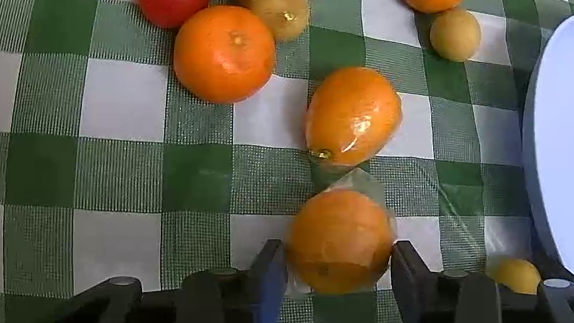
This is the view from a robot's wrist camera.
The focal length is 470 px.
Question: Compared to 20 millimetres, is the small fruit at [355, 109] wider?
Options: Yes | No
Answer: Yes

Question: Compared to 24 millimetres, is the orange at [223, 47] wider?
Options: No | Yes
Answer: Yes

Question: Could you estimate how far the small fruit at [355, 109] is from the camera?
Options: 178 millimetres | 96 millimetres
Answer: 178 millimetres

